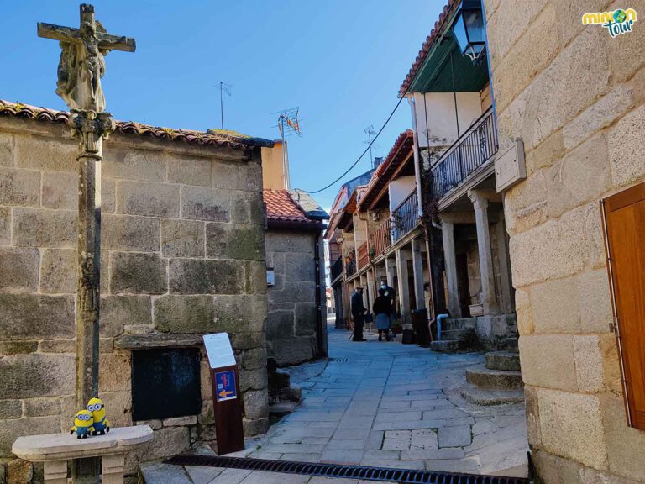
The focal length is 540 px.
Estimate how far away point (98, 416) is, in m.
3.35
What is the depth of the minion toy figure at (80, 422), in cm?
329.7
